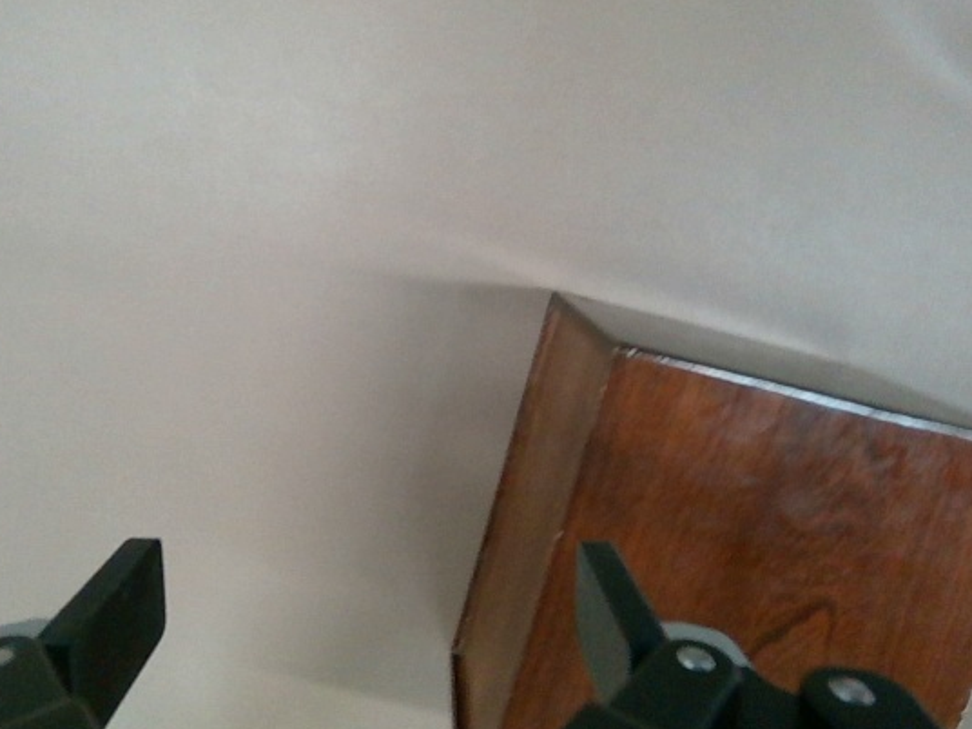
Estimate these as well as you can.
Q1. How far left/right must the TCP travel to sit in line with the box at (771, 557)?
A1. 8.3 in to the right

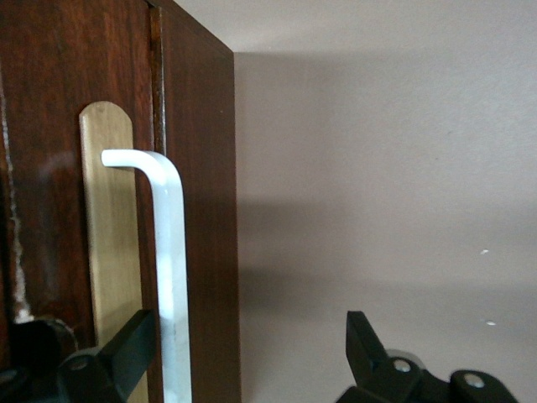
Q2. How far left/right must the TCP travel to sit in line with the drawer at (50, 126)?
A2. 2.8 in to the left

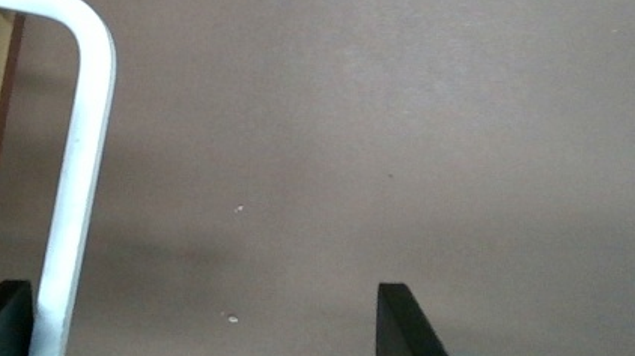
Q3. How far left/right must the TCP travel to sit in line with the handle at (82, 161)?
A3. 1.1 in to the left

